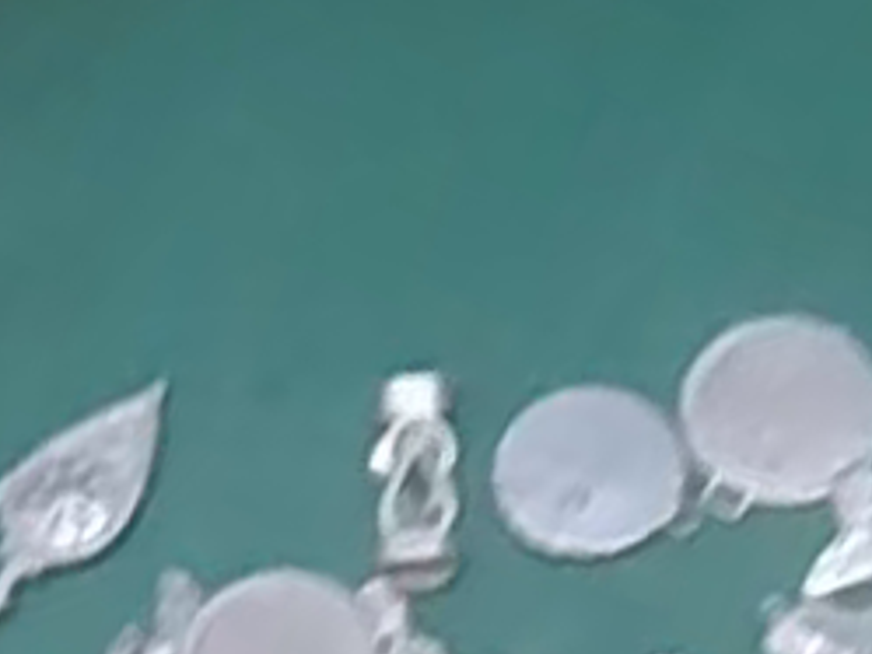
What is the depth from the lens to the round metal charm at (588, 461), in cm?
44.7
